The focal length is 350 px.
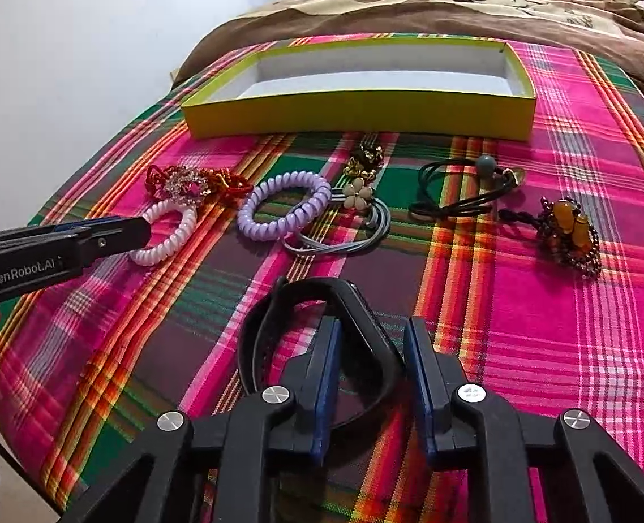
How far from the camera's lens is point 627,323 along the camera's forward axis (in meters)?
0.10

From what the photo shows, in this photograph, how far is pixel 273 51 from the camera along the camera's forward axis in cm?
34.7

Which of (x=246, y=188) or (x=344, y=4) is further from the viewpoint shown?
(x=344, y=4)

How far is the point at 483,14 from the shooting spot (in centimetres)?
66.4

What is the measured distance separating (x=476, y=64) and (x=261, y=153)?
229 mm

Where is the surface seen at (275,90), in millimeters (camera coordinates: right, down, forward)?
(-53, -175, 327)

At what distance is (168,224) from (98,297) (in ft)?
0.22

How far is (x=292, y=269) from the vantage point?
0.17m

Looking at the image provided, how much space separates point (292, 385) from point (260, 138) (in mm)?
218

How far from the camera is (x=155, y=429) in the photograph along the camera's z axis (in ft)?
0.22

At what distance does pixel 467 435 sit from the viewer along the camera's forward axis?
0.216 ft

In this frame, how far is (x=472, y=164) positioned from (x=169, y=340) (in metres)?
0.19

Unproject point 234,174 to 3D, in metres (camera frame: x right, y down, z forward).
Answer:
(-0.057, -0.054, 0.211)

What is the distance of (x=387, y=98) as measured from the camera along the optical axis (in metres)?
0.21

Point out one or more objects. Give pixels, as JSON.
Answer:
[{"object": "black cord", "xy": [459, 195]}]

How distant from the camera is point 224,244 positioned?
187mm

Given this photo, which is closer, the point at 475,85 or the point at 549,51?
the point at 475,85

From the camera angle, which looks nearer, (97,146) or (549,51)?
(549,51)
